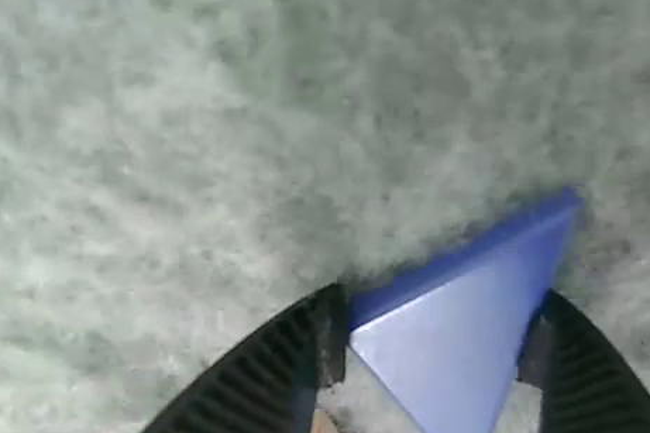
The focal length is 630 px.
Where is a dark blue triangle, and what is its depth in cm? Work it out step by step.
Position in the image: (454, 349)
Edge pixels: (388, 283), (527, 338)
Span in pixels = √((527 − 388)² + (338 − 283)²) = 149 px
Physical span ≈ 2.7 cm
Distance from the camera = focal length × physical span / span in pixels = 630 × 2.7 / 149 = 11.4 cm
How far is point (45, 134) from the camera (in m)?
0.107
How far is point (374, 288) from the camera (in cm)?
11.8
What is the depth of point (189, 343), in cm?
12.6
